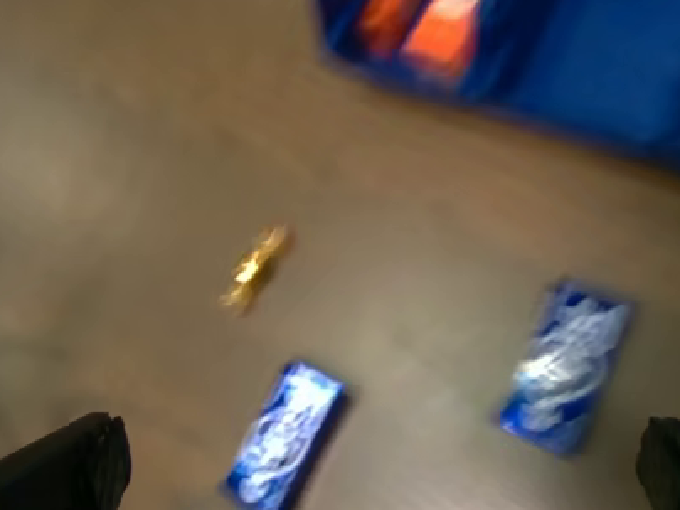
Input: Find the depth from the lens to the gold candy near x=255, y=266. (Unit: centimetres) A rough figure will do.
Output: Roughly 34 cm.
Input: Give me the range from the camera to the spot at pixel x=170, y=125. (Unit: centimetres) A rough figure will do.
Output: Roughly 42 cm from the viewpoint.
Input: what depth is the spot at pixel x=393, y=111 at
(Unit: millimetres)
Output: Roughly 353 mm.
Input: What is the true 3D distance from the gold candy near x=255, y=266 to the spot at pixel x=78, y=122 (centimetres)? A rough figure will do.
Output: I'd say 22 cm.
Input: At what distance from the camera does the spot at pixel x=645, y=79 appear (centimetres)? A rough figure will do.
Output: Close to 30 cm.
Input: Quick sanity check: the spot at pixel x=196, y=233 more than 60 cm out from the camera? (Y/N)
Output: N
